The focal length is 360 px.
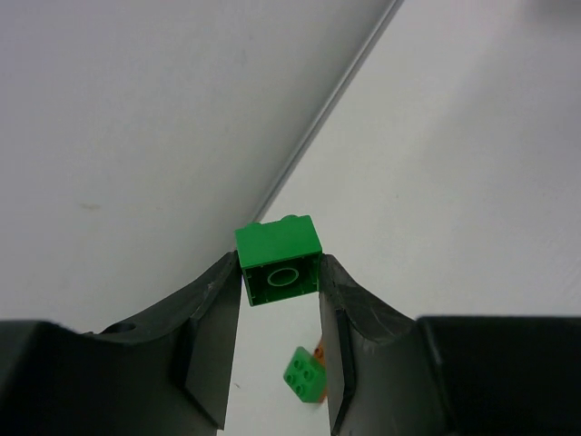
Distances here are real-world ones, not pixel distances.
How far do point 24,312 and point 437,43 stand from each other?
0.644 m

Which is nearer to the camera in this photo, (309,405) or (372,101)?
(309,405)

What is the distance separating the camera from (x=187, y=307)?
0.291 feet

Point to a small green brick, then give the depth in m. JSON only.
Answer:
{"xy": [307, 374], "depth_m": 0.331}

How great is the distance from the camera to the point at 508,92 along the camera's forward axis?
31.4 centimetres

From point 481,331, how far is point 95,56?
48.6 centimetres

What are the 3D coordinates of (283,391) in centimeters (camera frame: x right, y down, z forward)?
(-1.0, 18.0, 37.9)

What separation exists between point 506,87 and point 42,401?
0.383 meters

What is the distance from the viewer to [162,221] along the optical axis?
526 millimetres

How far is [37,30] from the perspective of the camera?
1.216 ft

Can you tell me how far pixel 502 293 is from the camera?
26.1 centimetres

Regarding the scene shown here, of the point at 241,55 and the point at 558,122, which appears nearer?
the point at 558,122

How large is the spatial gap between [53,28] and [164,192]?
223mm

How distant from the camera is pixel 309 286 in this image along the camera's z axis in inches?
5.93

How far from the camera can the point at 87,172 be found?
45.2 centimetres

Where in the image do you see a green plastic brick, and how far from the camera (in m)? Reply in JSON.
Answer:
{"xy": [278, 257], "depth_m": 0.129}

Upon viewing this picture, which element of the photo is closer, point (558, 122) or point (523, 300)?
point (523, 300)

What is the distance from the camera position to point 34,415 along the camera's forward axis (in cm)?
3.6

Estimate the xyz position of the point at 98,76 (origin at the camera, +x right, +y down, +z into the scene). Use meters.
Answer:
(-0.228, -0.171, 0.412)
